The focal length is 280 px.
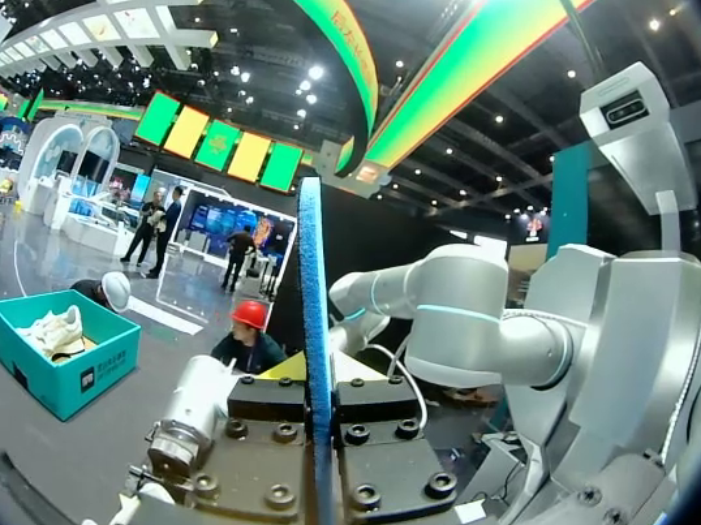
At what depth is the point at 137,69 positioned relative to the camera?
4.261m

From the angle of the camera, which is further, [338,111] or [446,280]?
[338,111]

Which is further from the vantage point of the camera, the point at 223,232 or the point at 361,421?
the point at 223,232

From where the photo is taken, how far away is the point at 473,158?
20.478 feet

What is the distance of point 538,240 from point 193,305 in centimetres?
825.7

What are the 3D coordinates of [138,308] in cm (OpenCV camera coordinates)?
(-264.7, 61.5, 270.2)

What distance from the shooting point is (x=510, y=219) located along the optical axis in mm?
7476

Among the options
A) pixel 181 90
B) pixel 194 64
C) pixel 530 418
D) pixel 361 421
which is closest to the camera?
pixel 361 421

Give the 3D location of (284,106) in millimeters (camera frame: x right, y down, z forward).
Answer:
(-1579, -3853, 5892)

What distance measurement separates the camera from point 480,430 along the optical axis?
2297 millimetres

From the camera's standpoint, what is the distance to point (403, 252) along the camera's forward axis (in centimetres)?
243.3

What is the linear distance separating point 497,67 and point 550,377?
4304mm

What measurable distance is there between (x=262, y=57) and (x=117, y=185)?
14.804ft

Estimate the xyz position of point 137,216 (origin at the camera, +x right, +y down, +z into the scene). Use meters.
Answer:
(-4.515, -0.930, 4.544)

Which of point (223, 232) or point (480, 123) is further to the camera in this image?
point (223, 232)

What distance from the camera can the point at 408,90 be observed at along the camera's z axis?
4.199 m

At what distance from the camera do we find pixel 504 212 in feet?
24.422

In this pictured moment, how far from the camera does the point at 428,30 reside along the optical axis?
3.263 metres

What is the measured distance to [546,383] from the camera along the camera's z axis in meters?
0.333

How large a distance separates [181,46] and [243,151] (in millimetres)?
3258

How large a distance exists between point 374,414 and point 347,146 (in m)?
7.034

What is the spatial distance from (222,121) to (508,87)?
22.116 ft

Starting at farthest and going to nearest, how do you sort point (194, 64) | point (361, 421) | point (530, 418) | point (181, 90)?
point (181, 90)
point (194, 64)
point (530, 418)
point (361, 421)
